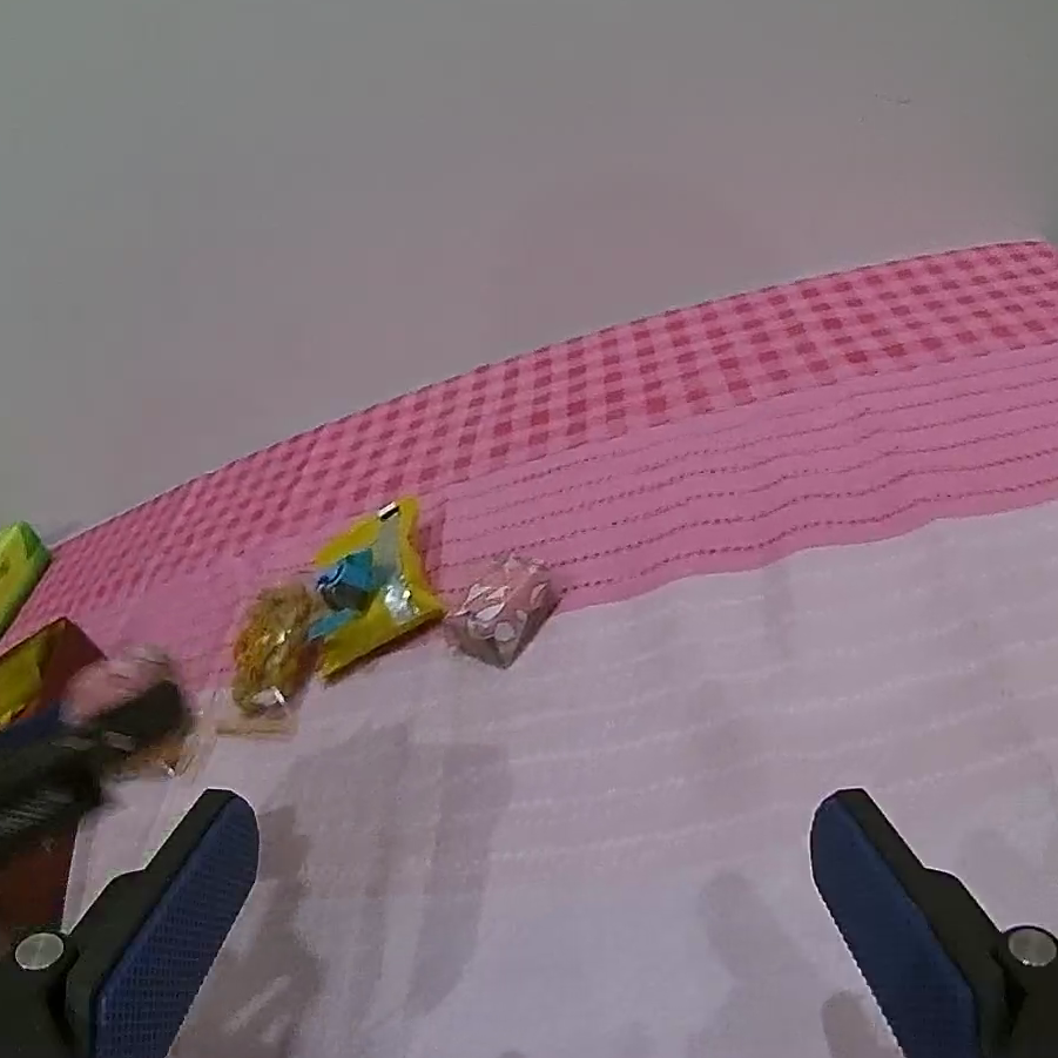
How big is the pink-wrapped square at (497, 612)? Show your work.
Physical size ≈ 5.0 cm
Edge pixels: (468, 652), (535, 562)
Apparent size = √((535 − 468)² + (652 − 562)²) = 112 px
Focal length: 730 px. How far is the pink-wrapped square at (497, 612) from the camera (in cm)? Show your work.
Depth = focal length × physical size ÷ apparent size = 730 × 5.0 ÷ 112 = 32.6 cm
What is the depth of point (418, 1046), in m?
0.205
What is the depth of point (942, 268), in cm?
43.6
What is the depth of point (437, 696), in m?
0.320
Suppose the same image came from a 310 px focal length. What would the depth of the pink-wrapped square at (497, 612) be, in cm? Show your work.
Depth = focal length × physical size ÷ apparent size = 310 × 5.0 ÷ 112 = 13.8 cm
